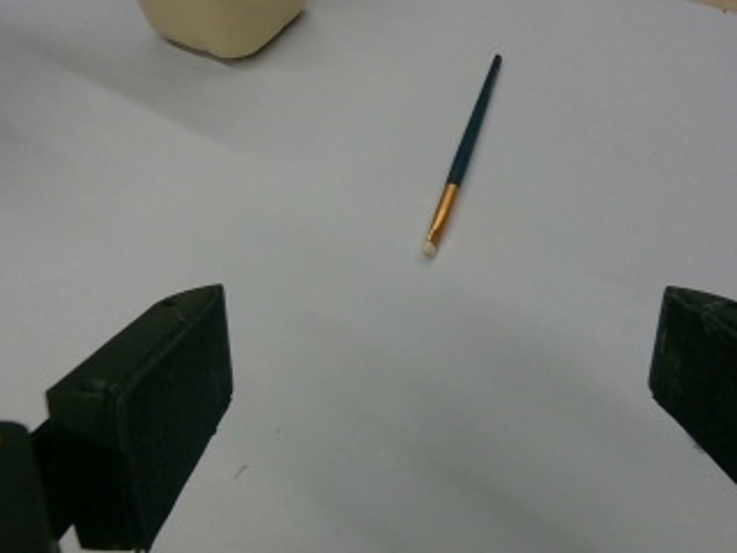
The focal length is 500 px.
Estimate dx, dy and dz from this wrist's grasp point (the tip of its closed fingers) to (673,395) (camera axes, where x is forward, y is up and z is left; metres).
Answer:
(-0.025, -0.015, -0.040)

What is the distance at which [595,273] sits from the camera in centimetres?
21.7

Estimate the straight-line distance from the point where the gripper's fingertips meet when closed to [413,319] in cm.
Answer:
10.1

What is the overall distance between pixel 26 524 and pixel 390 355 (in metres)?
0.160

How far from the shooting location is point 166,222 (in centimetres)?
24.7

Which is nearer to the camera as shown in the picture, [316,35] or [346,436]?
[346,436]

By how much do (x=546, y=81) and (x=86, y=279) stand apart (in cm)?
26.3

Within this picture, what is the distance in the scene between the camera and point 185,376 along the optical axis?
7.8cm

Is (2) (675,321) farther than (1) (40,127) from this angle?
No

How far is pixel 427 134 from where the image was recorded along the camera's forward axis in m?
0.268

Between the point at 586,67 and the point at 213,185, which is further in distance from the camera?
the point at 586,67

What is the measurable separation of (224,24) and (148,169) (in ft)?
0.297

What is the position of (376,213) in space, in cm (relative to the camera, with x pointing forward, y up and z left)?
(24.2, 3.1, -0.4)

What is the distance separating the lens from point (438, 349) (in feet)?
0.670

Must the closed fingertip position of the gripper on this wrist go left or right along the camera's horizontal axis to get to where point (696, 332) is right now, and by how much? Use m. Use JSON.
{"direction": "right", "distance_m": 0.040}

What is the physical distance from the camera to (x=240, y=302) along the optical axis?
0.222 metres

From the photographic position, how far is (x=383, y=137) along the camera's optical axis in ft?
0.883

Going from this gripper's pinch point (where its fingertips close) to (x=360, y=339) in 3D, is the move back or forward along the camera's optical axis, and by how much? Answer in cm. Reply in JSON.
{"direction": "forward", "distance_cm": 9.7}

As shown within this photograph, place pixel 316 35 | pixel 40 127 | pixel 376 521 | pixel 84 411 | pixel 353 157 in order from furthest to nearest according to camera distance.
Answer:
1. pixel 316 35
2. pixel 40 127
3. pixel 353 157
4. pixel 376 521
5. pixel 84 411

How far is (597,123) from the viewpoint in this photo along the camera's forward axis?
0.869 ft

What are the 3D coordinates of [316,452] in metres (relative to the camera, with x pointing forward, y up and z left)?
(0.186, -0.065, 0.019)

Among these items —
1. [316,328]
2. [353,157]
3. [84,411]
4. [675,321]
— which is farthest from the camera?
[353,157]

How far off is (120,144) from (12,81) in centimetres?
9.8

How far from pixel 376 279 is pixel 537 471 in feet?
0.330

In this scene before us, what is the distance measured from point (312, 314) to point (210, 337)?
0.424 feet

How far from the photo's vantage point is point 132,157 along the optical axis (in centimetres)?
27.1

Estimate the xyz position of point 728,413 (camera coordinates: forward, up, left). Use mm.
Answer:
(75, -21, -56)
